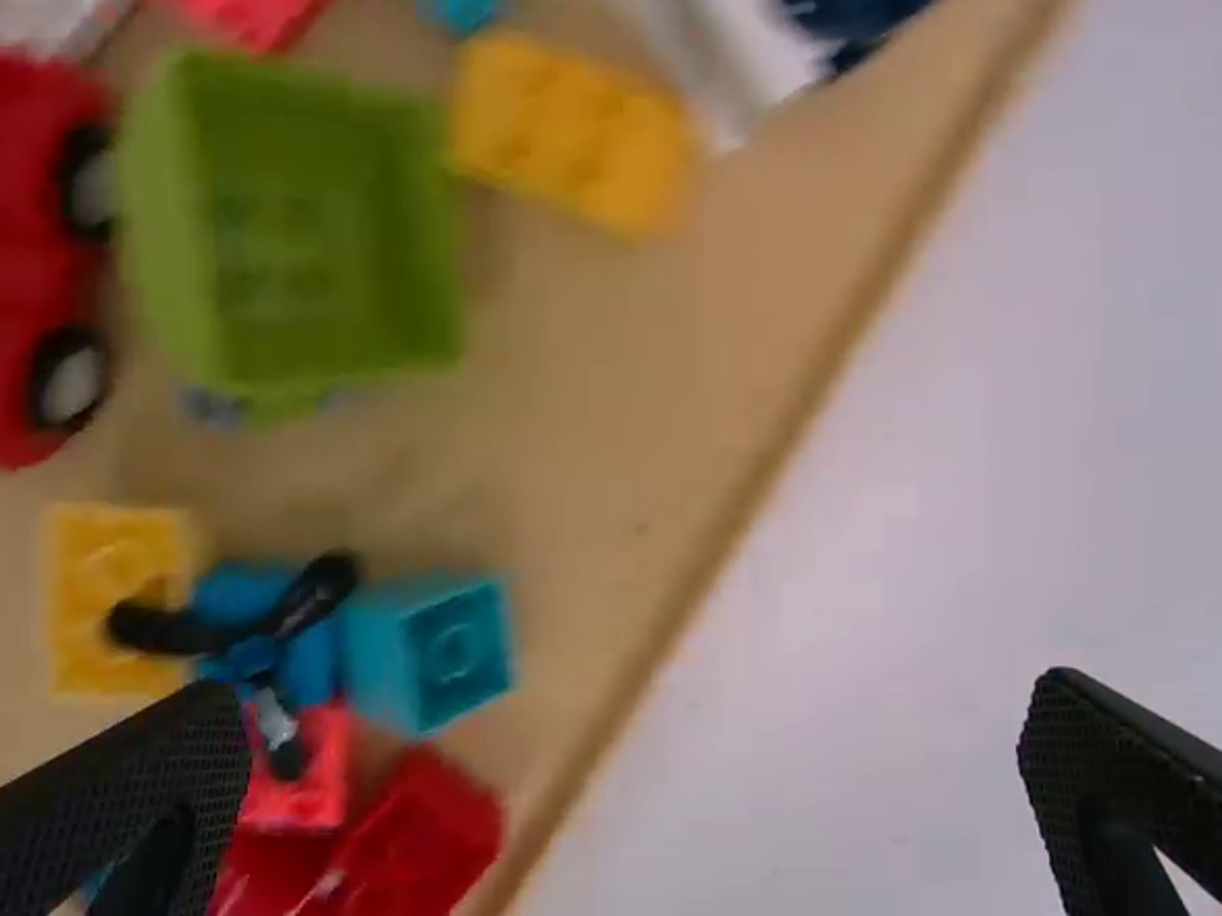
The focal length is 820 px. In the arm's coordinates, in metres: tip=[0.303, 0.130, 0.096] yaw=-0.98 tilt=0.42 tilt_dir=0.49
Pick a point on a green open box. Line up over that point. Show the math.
Green open box: at (307, 219)
Where the gripper would land: (614, 533)
Gap right in the picture ≈ -0.067 m
Gap up in the picture ≈ 0.075 m
Picture right, in the arm's axes = (cos(yaw), sin(yaw)) = (cos(-0.98), sin(-0.98)) = (0.557, -0.830)
Picture up, in the arm's axes = (-sin(yaw), cos(yaw)) = (0.830, 0.557)
Move = gap right · picture right + gap up · picture up = -0.067 · (0.557, -0.830) + 0.075 · (0.830, 0.557) = (0.025, 0.097) m
New position = tip + move = (0.303, 0.130) + (0.025, 0.097) = (0.328, 0.227) m
Length of the move = √(0.025² + 0.097²) = 0.100 m
Lined up already (within 0.02 m)? 0.100 ≥ 0.02, so no
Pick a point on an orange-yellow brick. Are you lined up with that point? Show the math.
Orange-yellow brick: at (571, 132)
Where the gripper would land: (614, 533)
Gap right in the picture ≈ -0.010 m
Gap up in the picture ≈ 0.100 m
Picture right, in the arm's axes = (cos(yaw), sin(yaw)) = (cos(-0.98), sin(-0.98)) = (0.557, -0.830)
Picture up, in the arm's axes = (-sin(yaw), cos(yaw)) = (0.830, 0.557)
Move = gap right · picture right + gap up · picture up = -0.010 · (0.557, -0.830) + 0.100 · (0.830, 0.557) = (0.077, 0.064) m
New position = tip + move = (0.303, 0.130) + (0.077, 0.064) = (0.380, 0.194) m
Length of the move = √(0.077² + 0.064²) = 0.100 m
Lined up (within 0.02 m)? 0.100 ≥ 0.02, so no
